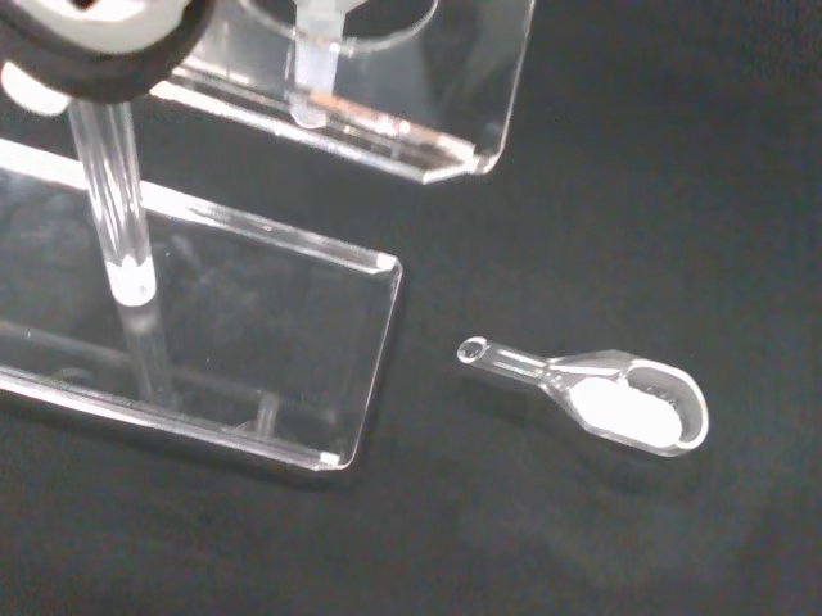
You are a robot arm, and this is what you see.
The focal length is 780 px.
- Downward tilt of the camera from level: 61 deg
